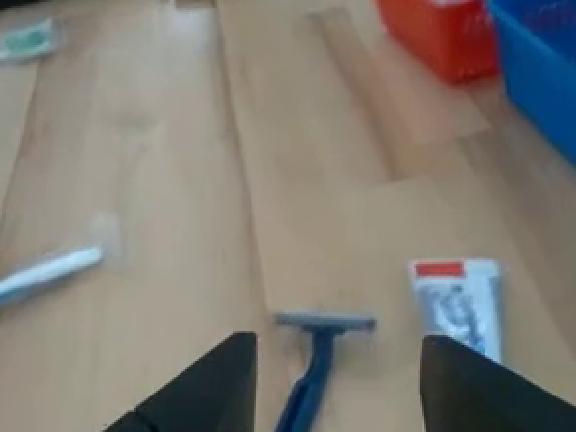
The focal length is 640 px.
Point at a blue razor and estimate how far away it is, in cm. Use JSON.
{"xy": [294, 407], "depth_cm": 24.1}
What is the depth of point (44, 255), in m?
0.325
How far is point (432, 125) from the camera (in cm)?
35.3
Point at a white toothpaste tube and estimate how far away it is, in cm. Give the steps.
Position in the image: (458, 306)
Edges: (421, 312), (502, 310)
Size in pixels = sqrt((502 - 421)^2 + (312 - 310)^2) = 81 px
Real size ≈ 3.1 cm
Depth = focal length * real size / size in pixels = 640 * 3.1 / 81 = 24.5 cm
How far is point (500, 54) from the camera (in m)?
0.338
